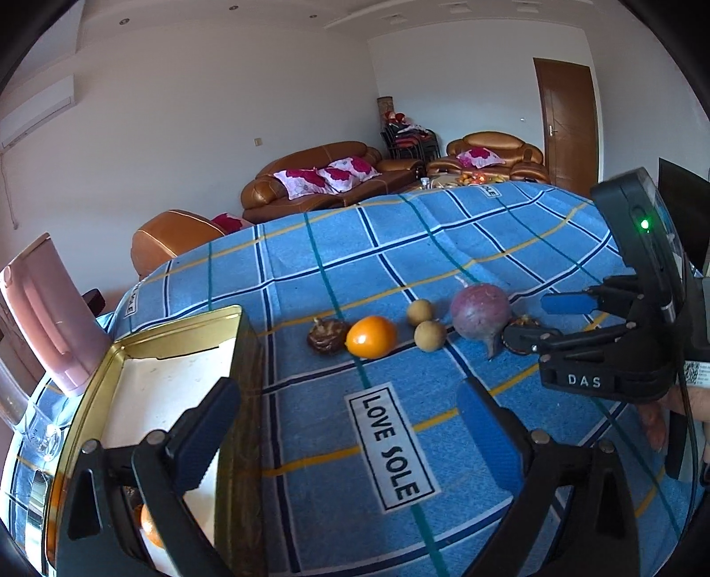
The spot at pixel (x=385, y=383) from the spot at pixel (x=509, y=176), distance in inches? 124.0in.
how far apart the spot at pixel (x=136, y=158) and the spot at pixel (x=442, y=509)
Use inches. 105.3in.
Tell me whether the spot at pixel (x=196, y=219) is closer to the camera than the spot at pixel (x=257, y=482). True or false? False.
